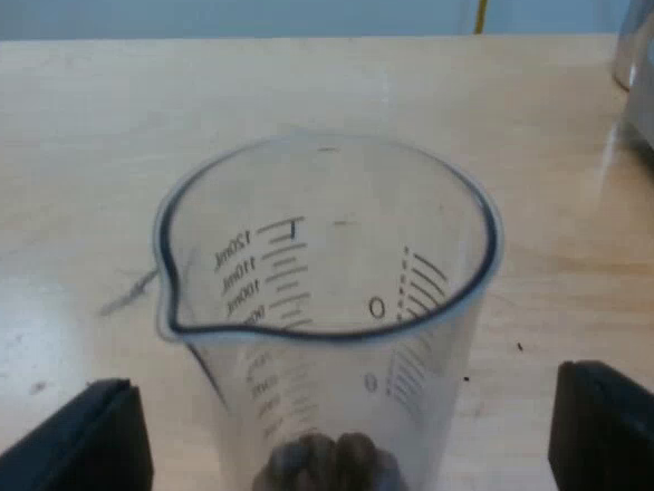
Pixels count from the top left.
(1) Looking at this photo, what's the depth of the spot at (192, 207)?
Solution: About 11.5 centimeters
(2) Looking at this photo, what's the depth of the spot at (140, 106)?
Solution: About 37.5 centimeters
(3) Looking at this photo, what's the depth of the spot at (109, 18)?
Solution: About 91.6 centimeters
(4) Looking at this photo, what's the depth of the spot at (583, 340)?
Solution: About 23.8 centimeters
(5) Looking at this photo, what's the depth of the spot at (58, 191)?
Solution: About 31.0 centimeters
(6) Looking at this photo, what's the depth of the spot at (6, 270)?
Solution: About 26.8 centimeters
